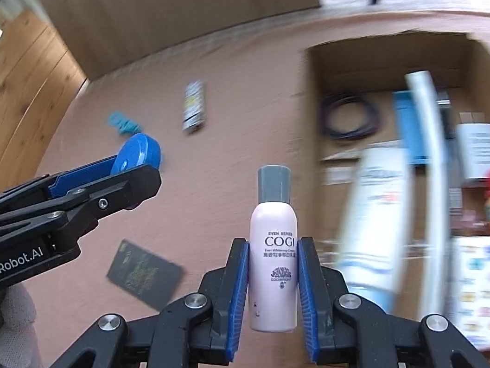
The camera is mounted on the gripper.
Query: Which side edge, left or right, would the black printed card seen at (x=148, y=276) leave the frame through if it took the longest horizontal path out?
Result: right
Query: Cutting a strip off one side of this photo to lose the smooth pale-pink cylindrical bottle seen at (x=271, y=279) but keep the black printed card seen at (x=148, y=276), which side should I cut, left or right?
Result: right
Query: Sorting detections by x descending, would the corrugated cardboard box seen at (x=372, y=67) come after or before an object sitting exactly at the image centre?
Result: before
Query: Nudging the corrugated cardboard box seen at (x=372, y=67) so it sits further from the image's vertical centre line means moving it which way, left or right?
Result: right
